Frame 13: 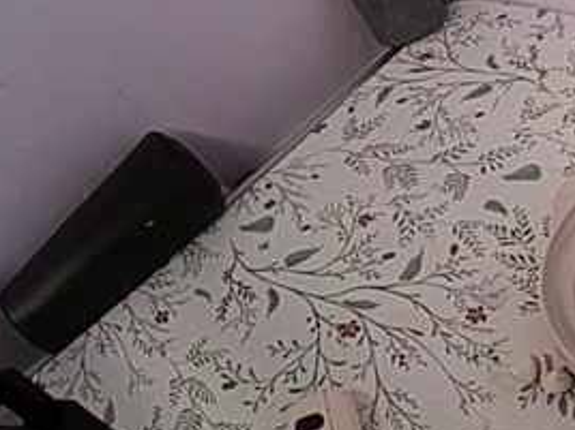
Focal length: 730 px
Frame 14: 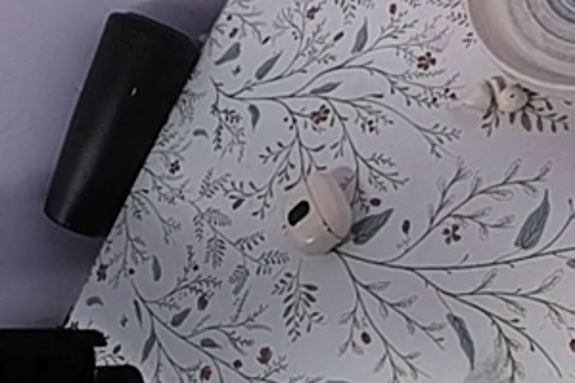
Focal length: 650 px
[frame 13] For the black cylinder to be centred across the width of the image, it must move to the right.
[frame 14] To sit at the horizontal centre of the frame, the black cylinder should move right.
